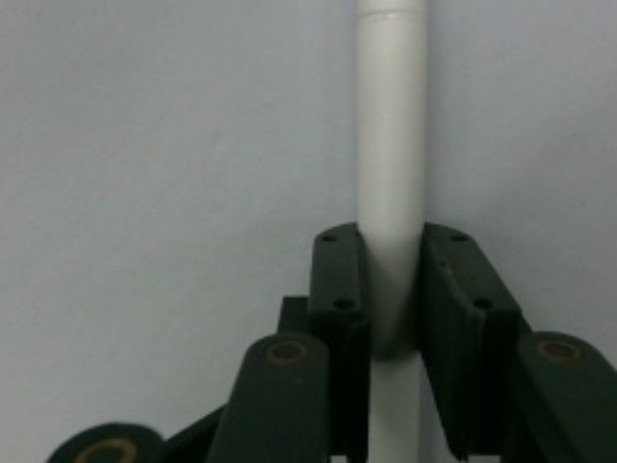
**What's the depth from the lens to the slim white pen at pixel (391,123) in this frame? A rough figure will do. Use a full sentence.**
Seen from the camera, the slim white pen at pixel (391,123) lies at a depth of 8 centimeters.

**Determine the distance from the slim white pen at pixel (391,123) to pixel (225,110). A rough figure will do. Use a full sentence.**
Pixel (225,110) lies at a distance from the slim white pen at pixel (391,123) of about 4 centimeters.

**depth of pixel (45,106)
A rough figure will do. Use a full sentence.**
The camera is separated from pixel (45,106) by 12 centimeters.

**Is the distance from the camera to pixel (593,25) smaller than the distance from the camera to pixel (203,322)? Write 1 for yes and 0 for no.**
1

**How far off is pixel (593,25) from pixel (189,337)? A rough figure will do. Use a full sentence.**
The distance separating pixel (189,337) and pixel (593,25) is roughly 11 centimeters.

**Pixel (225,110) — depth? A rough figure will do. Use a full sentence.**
Pixel (225,110) lies at roughly 11 centimeters from the camera.

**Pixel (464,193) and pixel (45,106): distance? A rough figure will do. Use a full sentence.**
A straight line from pixel (464,193) to pixel (45,106) would be 9 centimeters long.

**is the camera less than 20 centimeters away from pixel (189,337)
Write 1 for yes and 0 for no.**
1

